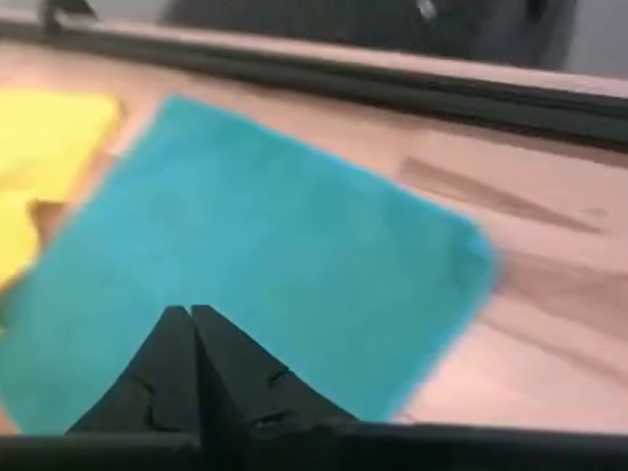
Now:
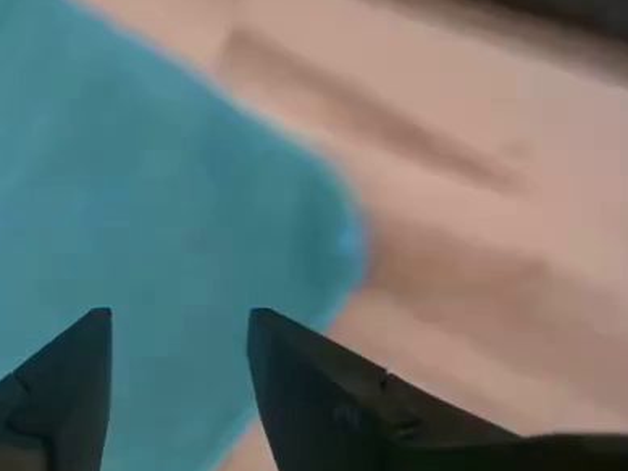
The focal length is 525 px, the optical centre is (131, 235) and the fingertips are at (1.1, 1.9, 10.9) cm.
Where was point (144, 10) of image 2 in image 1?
[351, 150]
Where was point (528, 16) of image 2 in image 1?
[605, 146]
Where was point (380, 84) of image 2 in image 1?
[502, 182]
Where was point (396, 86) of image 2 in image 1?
[513, 182]
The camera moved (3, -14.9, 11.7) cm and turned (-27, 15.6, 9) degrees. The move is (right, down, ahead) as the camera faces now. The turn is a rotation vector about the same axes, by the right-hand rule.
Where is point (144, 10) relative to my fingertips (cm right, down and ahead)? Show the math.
In image 1: (351, 150)
Lens distortion: small
Corrected for the turn = (351, 150) rotated by (27, -15.6, -9) degrees = (186, -160)
Shift in y = -160 − 10 = -170 px
Pixels from centre = -160 − 235 = -395 px
Depth = (focal length × move down − pixels from centre × move ahead) / shift = (525 × (-14.9) − (-395) × 11.7) / (-170) = (-7822.5 − (-4621.5)) / (-170) = -3201 / (-170) = 18.8 cm
Right of the camera = (x − centre x) × depth / focal length = (144 − 131) × 18.8 / 525 = 0.5 cm
Down from the camera = (y − centre y) × depth / focal length = (10 − 235) × 18.8 / 525 = -8.1 cm
From the fingertips = (right, down, depth) − fingertips = (0.5, -8.1, 18.8) − (1.1, 1.9, 10.9) = (-0.6, -10.0, 7.9) cm
Between the fingers? no
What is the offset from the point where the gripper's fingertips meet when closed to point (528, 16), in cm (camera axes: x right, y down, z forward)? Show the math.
In image 1: (605, 146)
Lens distortion: small
Corrected for the turn = (605, 146) rotated by (27, -15.6, -9) degrees = (427, -176)
Shift in y = -176 − 16 = -192 px
Pixels from centre = -176 − 235 = -411 px
Depth = (focal length × move down − pixels from centre × move ahead) / shift = (525 × (-14.9) − (-411) × 11.7) / (-192) = (-7822.5 − (-4808.7)) / (-192) = -3013.8 / (-192) = 15.7 cm
Right of the camera = (x − centre x) × depth / focal length = (528 − 131) × 15.7 / 525 = 11.9 cm
Down from the camera = (y − centre y) × depth / focal length = (16 − 235) × 15.7 / 525 = -6.5 cm
From the fingertips = (right, down, depth) − fingertips = (11.9, -6.5, 15.7) − (1.1, 1.9, 10.9) = (10.8, -8.4, 4.8) cm
Between the fingers? no
